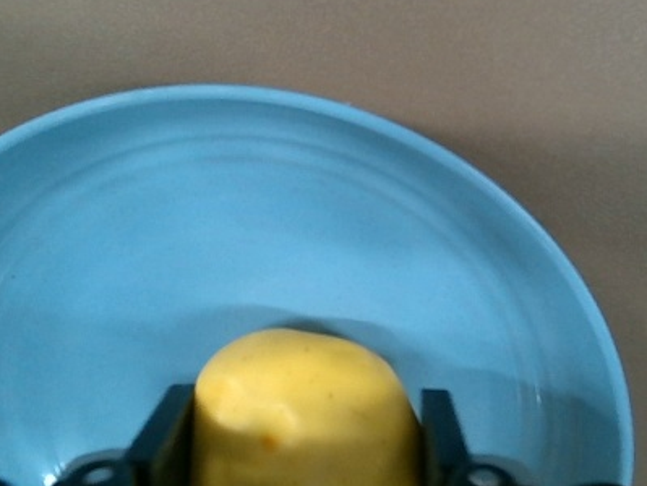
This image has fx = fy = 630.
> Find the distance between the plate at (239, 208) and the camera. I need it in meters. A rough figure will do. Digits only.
0.16
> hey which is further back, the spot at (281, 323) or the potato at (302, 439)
spot at (281, 323)
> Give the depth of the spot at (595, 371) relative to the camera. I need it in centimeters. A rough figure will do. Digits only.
16
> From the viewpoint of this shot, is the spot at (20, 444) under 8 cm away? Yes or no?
no
